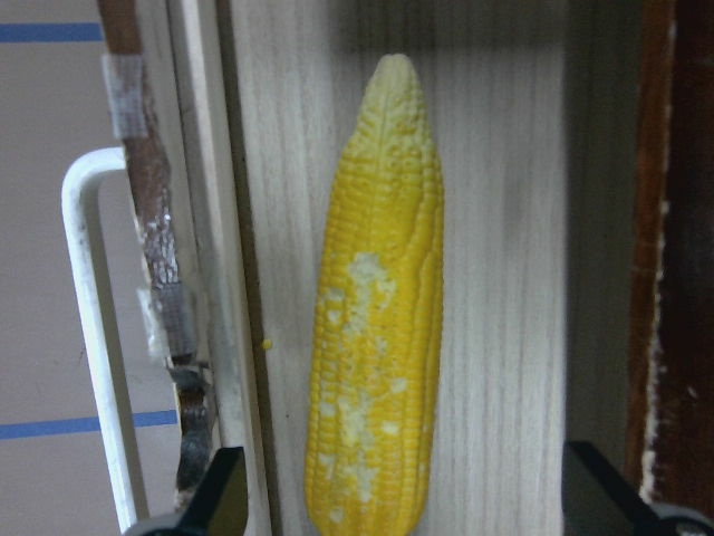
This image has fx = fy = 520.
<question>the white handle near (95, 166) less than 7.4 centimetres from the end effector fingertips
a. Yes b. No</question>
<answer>b. No</answer>
